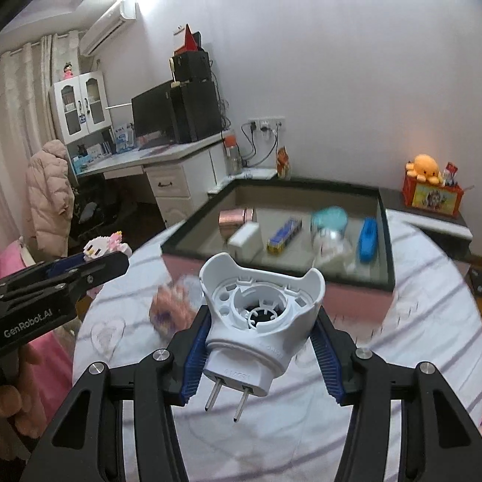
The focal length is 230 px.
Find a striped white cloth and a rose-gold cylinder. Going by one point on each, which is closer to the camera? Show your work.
Striped white cloth: at (288, 435), depth ≈ 14.4 cm
Rose-gold cylinder: at (230, 218), depth ≈ 33.5 cm
Compare the depths: 14.4 < 33.5
Closer to the camera: striped white cloth
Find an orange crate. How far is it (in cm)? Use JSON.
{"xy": [442, 200], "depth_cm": 87.6}
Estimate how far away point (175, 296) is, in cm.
20.7
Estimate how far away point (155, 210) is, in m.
2.230
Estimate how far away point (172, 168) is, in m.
1.079
